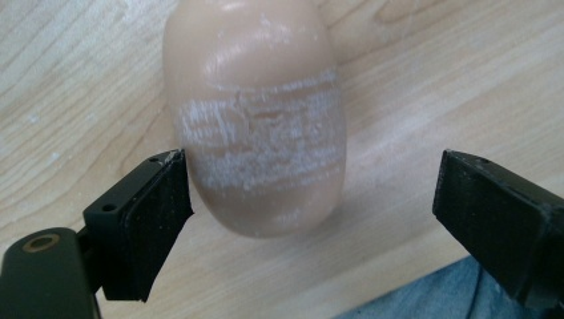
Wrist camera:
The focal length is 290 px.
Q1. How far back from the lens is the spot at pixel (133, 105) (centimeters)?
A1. Close to 11.1 cm.

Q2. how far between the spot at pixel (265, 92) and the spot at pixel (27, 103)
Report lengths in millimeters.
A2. Just about 94 mm.

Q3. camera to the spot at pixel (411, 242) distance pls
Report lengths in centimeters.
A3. Close to 14.4 cm.

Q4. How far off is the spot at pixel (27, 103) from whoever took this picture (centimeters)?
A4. Maybe 10.8 cm.

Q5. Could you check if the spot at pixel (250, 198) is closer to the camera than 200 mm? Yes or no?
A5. yes

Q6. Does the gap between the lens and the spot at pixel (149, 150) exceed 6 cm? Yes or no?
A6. yes

